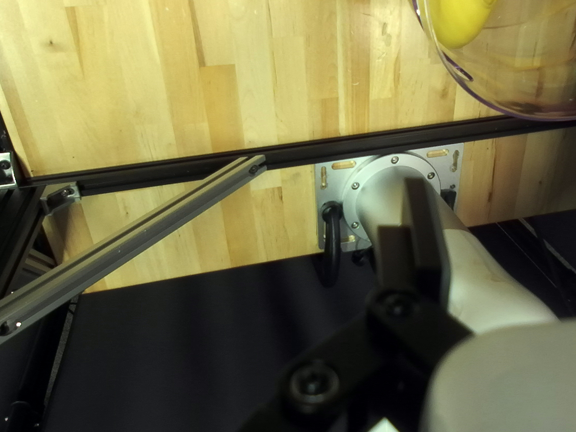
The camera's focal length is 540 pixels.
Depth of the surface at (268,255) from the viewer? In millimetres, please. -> roughly 682 mm
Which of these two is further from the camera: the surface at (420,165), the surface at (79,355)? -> the surface at (79,355)
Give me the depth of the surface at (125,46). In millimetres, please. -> roughly 530 mm
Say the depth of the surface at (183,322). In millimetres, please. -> roughly 924 mm
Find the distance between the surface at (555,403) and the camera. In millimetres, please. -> roughly 64 mm
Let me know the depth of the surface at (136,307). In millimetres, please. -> roughly 966 mm
